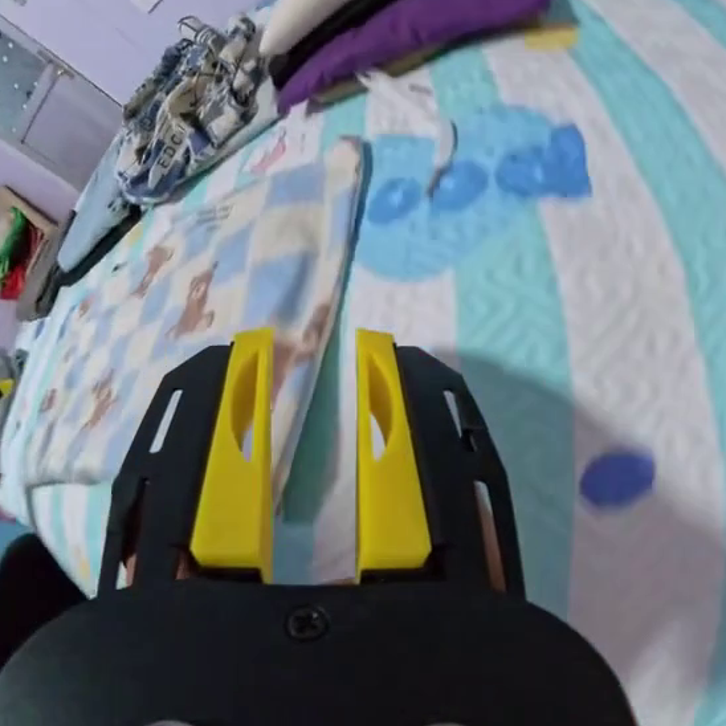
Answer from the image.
the surface at column 239, row 488 range from camera:
3 in
the surface at column 506, row 69 range from camera:
10 in
the surface at column 215, row 449 range from camera:
3 in
